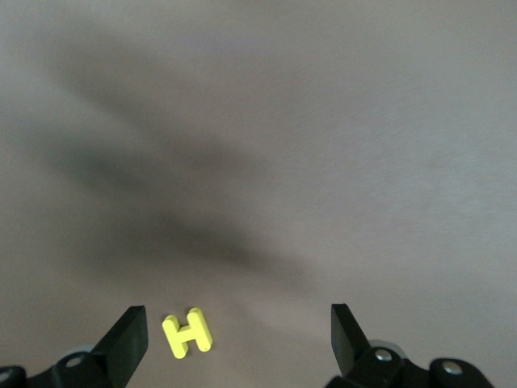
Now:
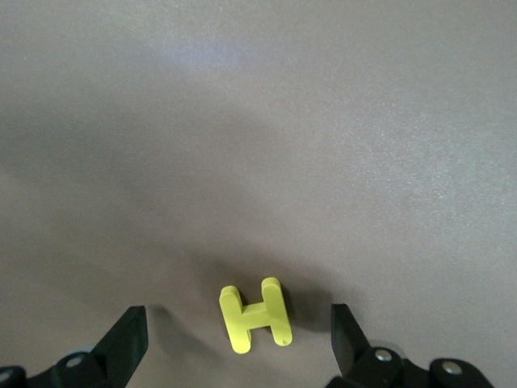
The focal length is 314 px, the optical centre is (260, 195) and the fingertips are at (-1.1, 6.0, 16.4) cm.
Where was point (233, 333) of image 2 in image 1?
[173, 345]
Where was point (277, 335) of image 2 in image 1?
[200, 344]
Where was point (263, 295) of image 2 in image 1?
[190, 320]
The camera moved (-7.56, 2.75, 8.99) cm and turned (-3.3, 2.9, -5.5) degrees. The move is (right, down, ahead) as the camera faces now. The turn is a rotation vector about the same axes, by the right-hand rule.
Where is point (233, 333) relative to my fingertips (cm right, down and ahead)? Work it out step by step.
In image 1: (173, 345)
Lens distortion: small
With the camera's turn undone = (173, 345) rotated by (3.3, -2.9, 5.5) degrees = (145, 316)
Parallax in x = 145 - 233 = -88 px
Pixels from centre = 145 - 260 = -115 px
Depth = (focal length × move right - pixels from centre × move ahead) / parallax = (314 × (-7.56) - (-115) × 8.99) / (-88) = (-2373.84 - (-1033.85)) / (-88) = -1339.99 / (-88) = 15.2 cm
Right of the camera = (x - centre x) × depth / focal length = (233 - 260) × 15.2 / 314 = -1.3 cm
Down from the camera = (y - centre y) × depth / focal length = (333 - 195) × 15.2 / 314 = 6.7 cm
Offset = (right, down, depth) - fingertips = (-1.3, 6.7, 15.2) - (-1.1, 6.0, 16.4) = (-0.2, 0.7, -1.2) cm
If I closed now, would that point be between the fingertips? yes
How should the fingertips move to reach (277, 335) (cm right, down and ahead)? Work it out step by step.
In image 1: (200, 344)
Lens distortion: small
With the camera's turn undone = (200, 344) rotated by (3.3, -2.9, 5.5) degrees = (172, 317)
Parallax in x = 172 - 277 = -105 px
Pixels from centre = 172 - 260 = -88 px
Depth = (focal length × move right - pixels from centre × move ahead) / parallax = (314 × (-7.56) - (-88) × 8.99) / (-105) = (-2373.84 - (-791.12)) / (-105) = -1582.72 / (-105) = 15.1 cm
Right of the camera = (x - centre x) × depth / focal length = (277 - 260) × 15.1 / 314 = 0.8 cm
Down from the camera = (y - centre y) × depth / focal length = (335 - 195) × 15.1 / 314 = 6.7 cm
Offset = (right, down, depth) - fingertips = (0.8, 6.7, 15.1) - (-1.1, 6.0, 16.4) = (1.9, 0.7, -1.3) cm
If I closed now, would that point be between the fingertips? yes
